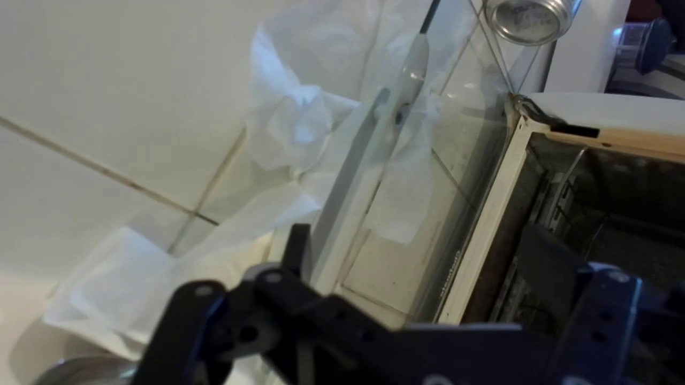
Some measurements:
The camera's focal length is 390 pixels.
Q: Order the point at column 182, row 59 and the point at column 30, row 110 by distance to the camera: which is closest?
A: The point at column 30, row 110
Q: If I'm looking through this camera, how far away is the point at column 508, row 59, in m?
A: 0.332 meters
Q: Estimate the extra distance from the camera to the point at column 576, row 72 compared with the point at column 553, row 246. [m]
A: 0.255 meters
